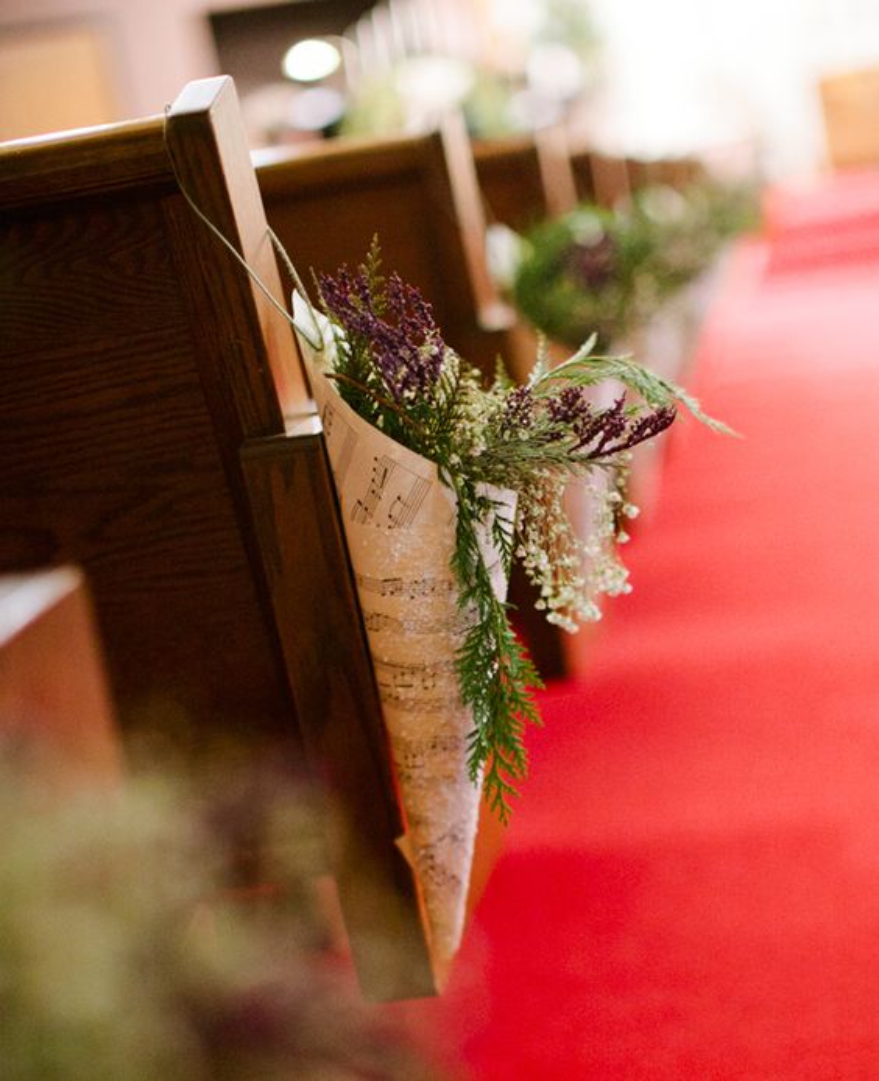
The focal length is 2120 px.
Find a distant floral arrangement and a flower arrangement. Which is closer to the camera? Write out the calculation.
Distant floral arrangement: at (622, 259), depth ≈ 245.8 cm
Flower arrangement: at (463, 544), depth ≈ 111.1 cm
Comparison: 111.1 < 245.8
Answer: flower arrangement
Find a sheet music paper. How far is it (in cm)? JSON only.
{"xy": [412, 639], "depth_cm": 115.2}
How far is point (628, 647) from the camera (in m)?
1.800
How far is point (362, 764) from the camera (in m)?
1.172
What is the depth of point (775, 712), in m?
1.578
